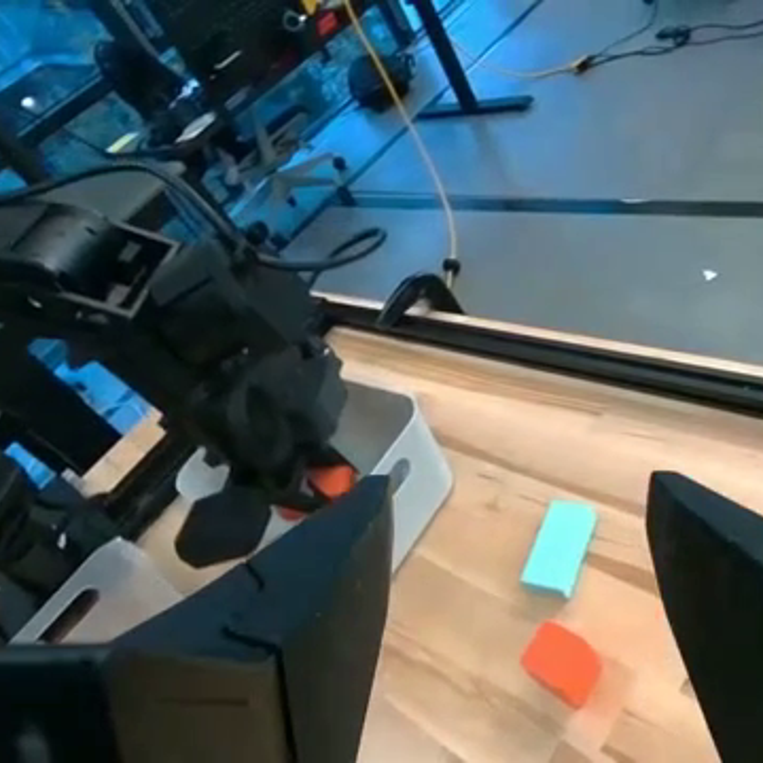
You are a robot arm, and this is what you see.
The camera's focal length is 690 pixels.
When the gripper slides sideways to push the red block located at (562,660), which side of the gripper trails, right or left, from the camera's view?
left
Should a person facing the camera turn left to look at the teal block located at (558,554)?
yes
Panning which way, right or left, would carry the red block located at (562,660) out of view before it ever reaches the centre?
left
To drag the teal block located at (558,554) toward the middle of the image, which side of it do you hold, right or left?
left
